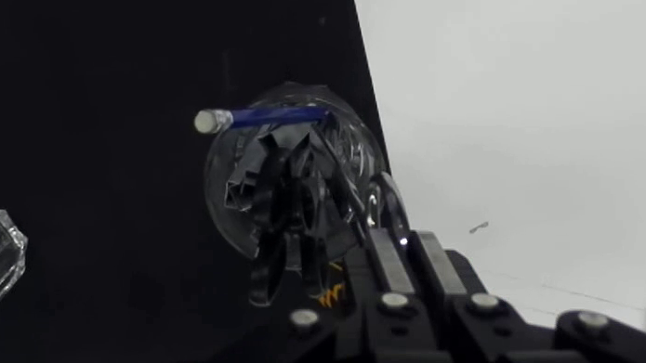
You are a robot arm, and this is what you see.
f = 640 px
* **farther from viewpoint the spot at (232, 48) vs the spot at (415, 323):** The spot at (232, 48)
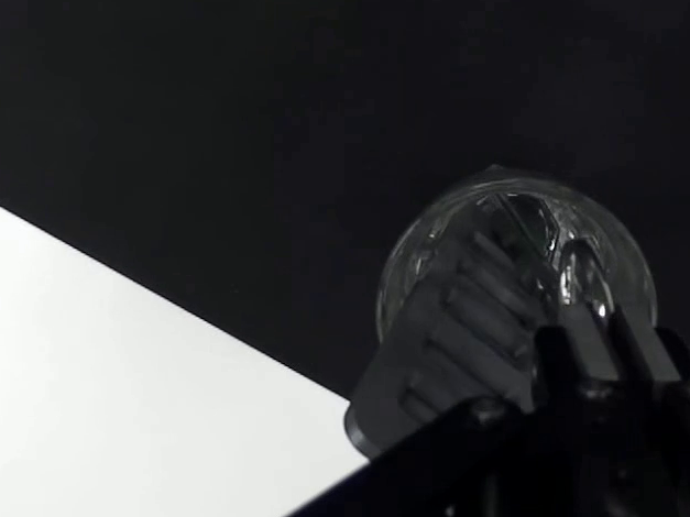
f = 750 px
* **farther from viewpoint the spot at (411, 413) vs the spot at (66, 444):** The spot at (66, 444)
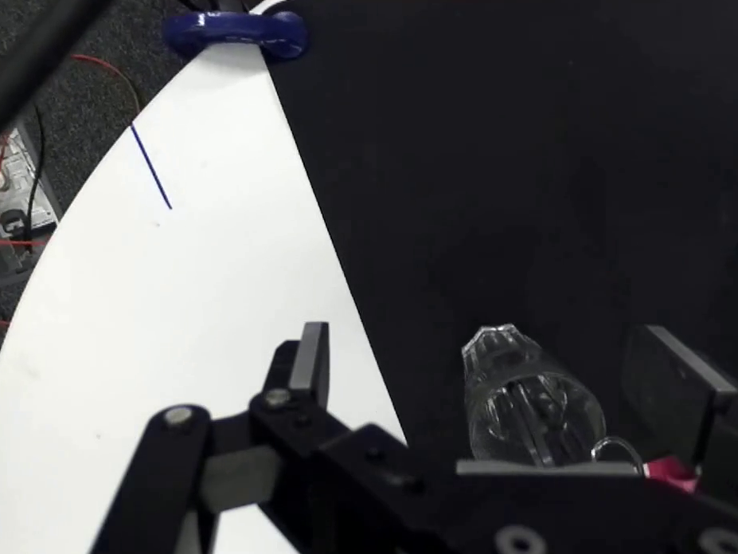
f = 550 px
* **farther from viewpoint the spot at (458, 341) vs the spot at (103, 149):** The spot at (103, 149)
